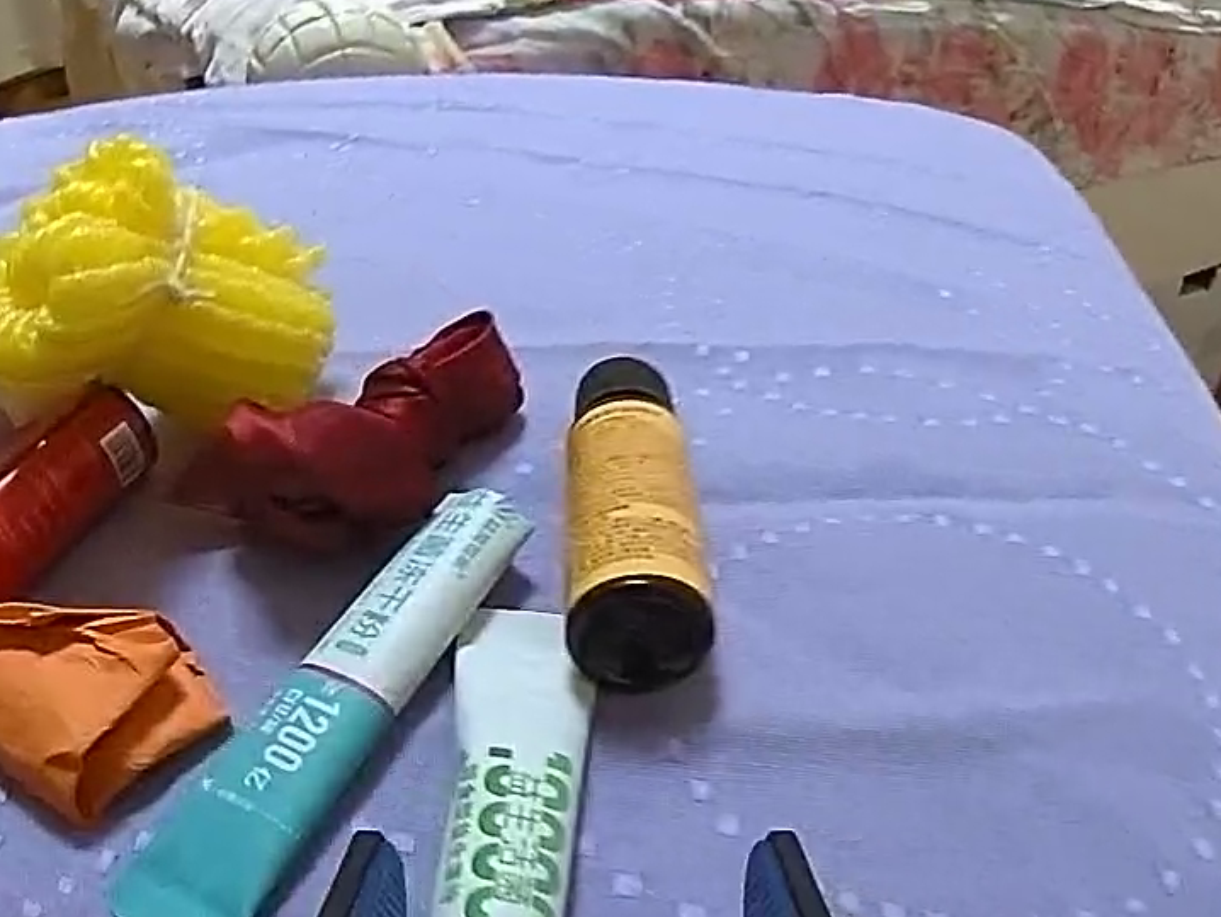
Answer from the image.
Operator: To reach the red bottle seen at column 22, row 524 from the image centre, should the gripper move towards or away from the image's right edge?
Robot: away from
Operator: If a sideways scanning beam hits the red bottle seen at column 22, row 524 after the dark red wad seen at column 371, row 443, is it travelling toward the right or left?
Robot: left
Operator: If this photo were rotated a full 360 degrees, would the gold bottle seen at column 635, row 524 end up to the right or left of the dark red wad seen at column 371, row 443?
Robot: right
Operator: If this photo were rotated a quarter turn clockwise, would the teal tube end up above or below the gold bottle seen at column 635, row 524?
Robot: above
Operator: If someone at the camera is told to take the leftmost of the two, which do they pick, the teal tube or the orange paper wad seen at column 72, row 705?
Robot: the orange paper wad
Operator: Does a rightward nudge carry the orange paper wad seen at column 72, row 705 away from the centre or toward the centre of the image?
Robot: toward the centre
